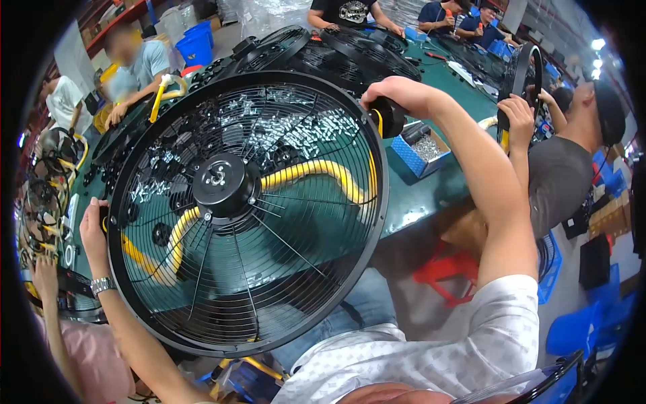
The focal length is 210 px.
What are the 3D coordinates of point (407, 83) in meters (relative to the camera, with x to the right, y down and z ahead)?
(0.103, -0.167, 0.229)

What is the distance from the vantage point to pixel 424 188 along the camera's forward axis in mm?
507

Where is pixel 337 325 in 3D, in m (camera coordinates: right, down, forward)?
(0.017, 0.332, 0.511)

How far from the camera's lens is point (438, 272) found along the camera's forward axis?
1.142 meters

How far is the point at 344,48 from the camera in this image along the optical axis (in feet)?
1.744

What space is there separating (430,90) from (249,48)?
659mm

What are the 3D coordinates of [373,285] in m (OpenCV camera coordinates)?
(0.122, 0.231, 0.567)

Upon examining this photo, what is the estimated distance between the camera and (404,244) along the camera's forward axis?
4.227ft

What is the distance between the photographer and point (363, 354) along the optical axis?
29.9cm

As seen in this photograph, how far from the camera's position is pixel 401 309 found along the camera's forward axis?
1118mm

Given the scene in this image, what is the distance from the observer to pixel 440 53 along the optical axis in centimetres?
101.0

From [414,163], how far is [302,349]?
0.588 metres

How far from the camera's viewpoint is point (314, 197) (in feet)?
1.631

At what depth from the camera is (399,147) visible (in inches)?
20.74

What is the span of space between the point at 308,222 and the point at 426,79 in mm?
943
